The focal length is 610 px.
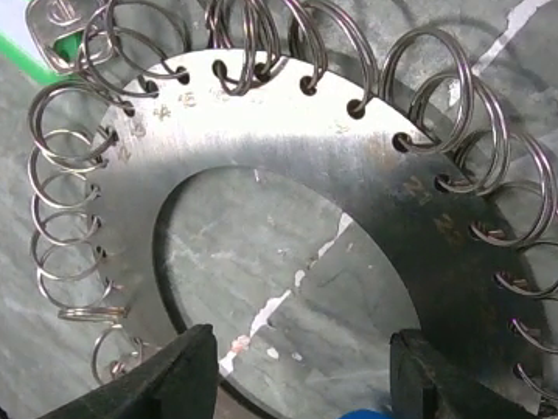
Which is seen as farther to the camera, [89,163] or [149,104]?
[89,163]

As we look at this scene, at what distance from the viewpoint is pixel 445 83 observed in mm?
117

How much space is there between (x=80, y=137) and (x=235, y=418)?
100mm

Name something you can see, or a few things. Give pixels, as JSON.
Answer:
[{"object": "keyring", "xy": [286, 114]}]

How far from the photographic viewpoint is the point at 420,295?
13.8 centimetres

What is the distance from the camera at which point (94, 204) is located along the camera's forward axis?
0.19m

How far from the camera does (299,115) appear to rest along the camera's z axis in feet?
0.44

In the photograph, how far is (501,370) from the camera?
0.13 meters

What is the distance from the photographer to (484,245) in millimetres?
123

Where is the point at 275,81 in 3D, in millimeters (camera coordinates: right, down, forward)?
(0, -27, 134)

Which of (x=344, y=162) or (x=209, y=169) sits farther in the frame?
(x=209, y=169)

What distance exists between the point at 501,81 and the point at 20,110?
0.487 feet

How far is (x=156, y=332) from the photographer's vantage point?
0.20 meters

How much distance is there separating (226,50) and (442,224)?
2.36 inches

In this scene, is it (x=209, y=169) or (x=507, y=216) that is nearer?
(x=507, y=216)

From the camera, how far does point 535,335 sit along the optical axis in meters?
0.12

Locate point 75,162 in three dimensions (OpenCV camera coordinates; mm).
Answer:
(-58, -13, 182)

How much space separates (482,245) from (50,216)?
150mm
